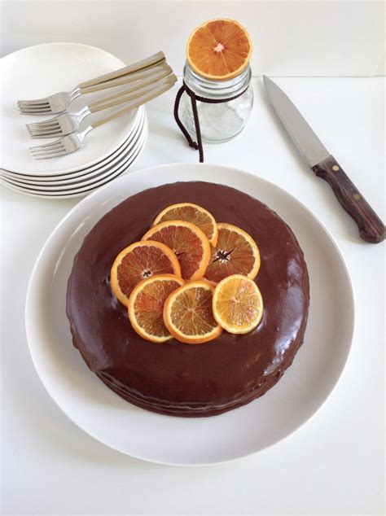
How broad is the white round serving plate seen at 189,430?
Answer: 330 mm
Estimate the glass mason jar seen at 220,112's real width, not how big it looks in the image.
Answer: 90 mm
Longest side of the candied orange slice seen at 141,266 — how long?
Answer: 66 mm
Let me know whether the chocolate cake seen at 173,358 exceeds 100 mm in width. (yes/no)
Answer: yes
Please, the length of the fork seen at 84,88?
Answer: 173 mm
